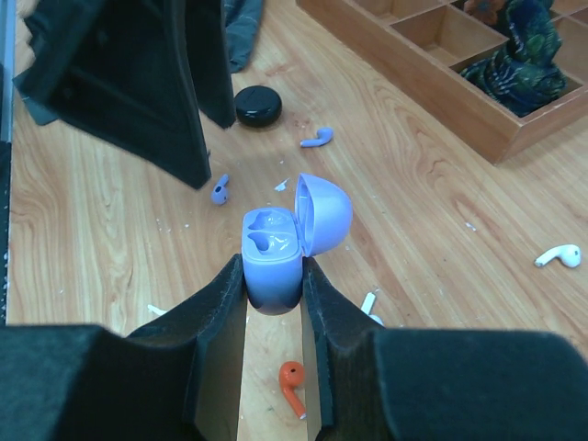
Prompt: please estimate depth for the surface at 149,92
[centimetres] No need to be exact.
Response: The surface at 149,92 is at a depth of 16 cm.

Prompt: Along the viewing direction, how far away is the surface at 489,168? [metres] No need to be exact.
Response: The surface at 489,168 lies at roughly 0.32 m from the camera.

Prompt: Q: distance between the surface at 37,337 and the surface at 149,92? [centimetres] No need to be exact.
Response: The segment joining the surface at 37,337 and the surface at 149,92 has a length of 14 cm.

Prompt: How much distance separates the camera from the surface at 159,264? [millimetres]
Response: The surface at 159,264 has a depth from the camera of 275 mm.

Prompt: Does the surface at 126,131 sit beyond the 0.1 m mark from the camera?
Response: Yes

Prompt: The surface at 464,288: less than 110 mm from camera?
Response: No

